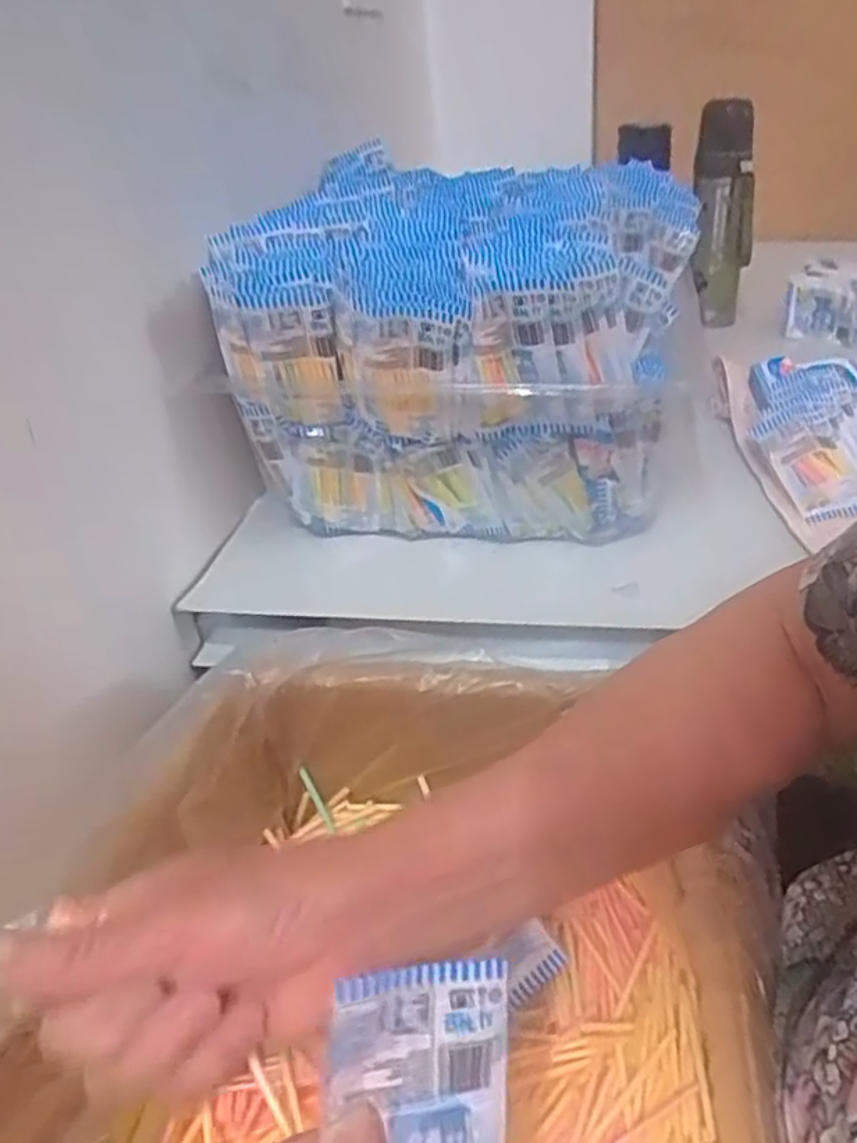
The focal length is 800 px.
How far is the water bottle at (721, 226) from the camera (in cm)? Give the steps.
Edge pixels: (726, 97), (720, 327)
Real size ≈ 27.2 cm
Size in pixels = √((726 − 720)² + (327 − 97)²) = 230 px
Depth = focal length × real size / size in pixels = 800 × 27.2 / 230 = 94.6 cm
